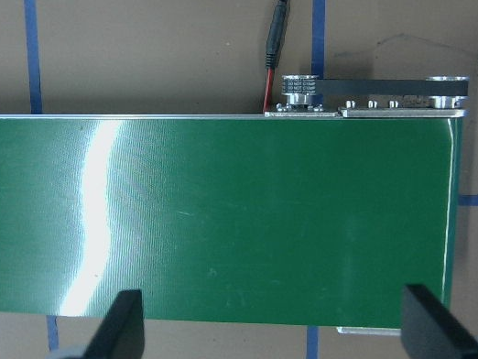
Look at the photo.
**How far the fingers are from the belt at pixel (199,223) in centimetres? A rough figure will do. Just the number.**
15

